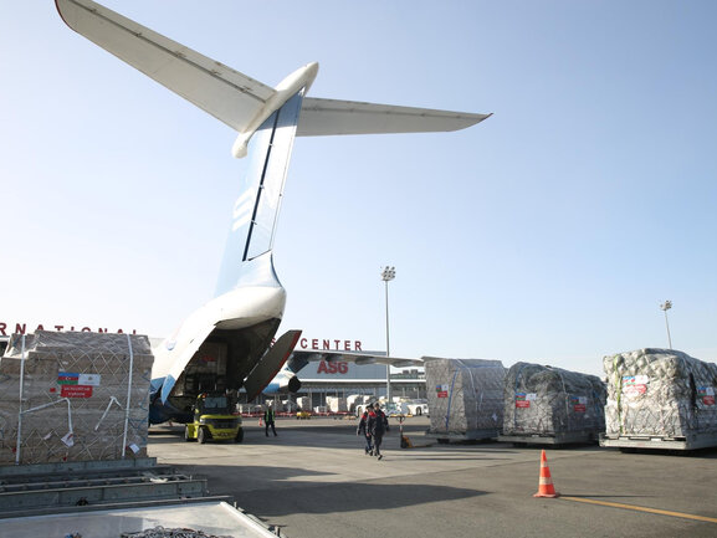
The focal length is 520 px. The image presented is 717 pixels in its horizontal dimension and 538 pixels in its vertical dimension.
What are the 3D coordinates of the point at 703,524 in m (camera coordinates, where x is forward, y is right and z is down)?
(6.33, 4.20, 3.11)

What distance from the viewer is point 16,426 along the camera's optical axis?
319 inches

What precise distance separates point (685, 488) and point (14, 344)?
11602 millimetres

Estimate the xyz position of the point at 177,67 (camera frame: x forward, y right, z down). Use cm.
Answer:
(1429, -504, -559)

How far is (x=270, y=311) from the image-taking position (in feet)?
49.8

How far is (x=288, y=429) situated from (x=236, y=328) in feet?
41.0

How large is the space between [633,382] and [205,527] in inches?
521

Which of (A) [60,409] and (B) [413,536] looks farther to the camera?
(A) [60,409]

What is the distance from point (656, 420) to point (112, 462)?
515 inches

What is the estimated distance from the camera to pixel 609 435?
14587 millimetres

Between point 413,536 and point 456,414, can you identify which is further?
point 456,414

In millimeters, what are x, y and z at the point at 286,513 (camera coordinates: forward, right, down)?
(7188, -1007, 3411)

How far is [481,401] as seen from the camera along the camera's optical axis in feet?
61.5

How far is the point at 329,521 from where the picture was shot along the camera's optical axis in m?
6.72

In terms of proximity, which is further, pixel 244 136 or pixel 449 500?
pixel 244 136

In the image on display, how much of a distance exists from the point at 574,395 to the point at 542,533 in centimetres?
1219

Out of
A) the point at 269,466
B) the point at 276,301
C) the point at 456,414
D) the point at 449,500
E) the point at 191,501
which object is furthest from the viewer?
the point at 456,414

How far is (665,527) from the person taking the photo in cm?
626

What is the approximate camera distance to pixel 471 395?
1844 centimetres

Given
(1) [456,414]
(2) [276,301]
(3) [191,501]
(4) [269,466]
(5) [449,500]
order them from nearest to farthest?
(3) [191,501]
(5) [449,500]
(4) [269,466]
(2) [276,301]
(1) [456,414]

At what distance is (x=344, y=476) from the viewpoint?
10.6 metres

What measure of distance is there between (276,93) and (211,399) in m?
11.0

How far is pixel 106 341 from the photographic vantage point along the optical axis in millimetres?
9519
